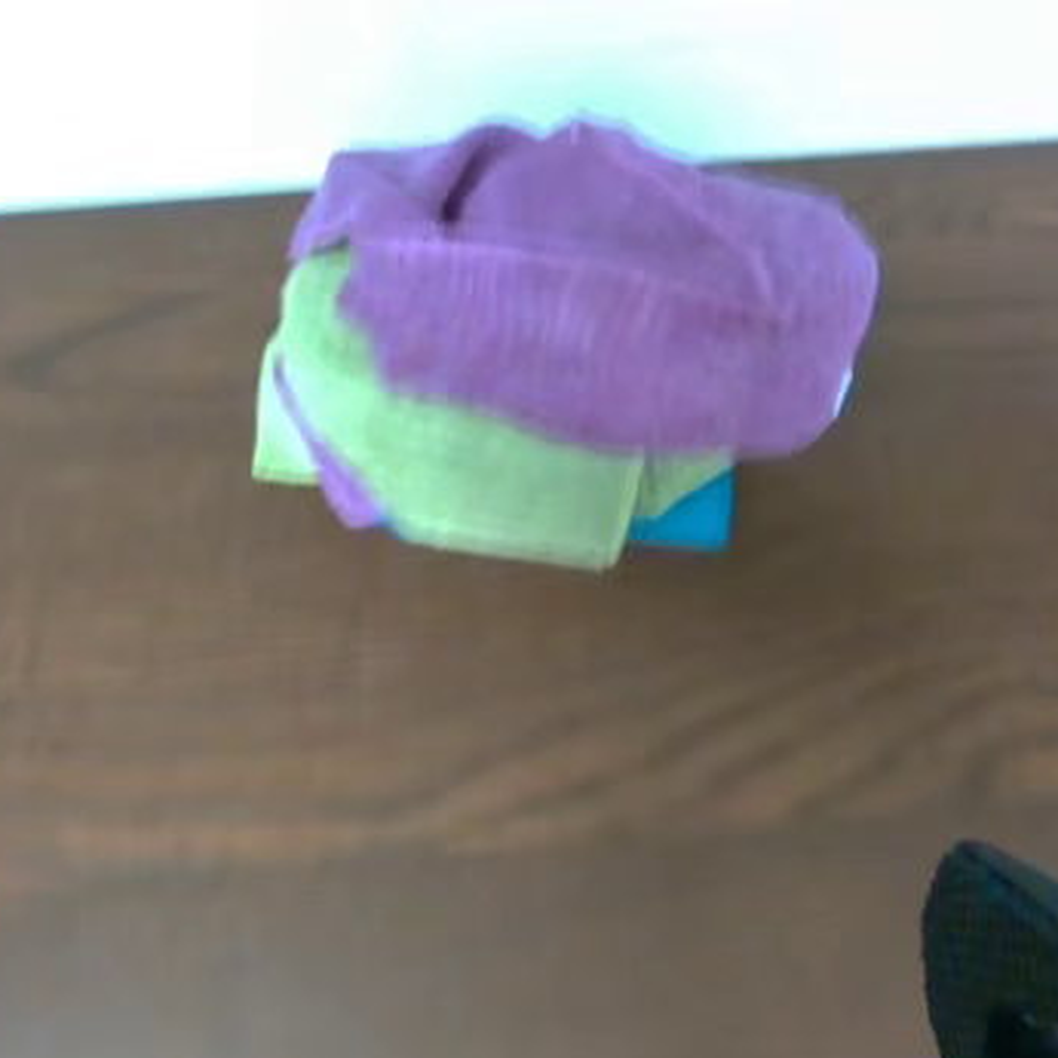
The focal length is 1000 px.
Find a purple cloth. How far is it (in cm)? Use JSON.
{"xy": [602, 292], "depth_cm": 32.5}
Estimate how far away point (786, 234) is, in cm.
34.4
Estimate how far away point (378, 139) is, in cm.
52.5
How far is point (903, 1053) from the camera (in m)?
0.360
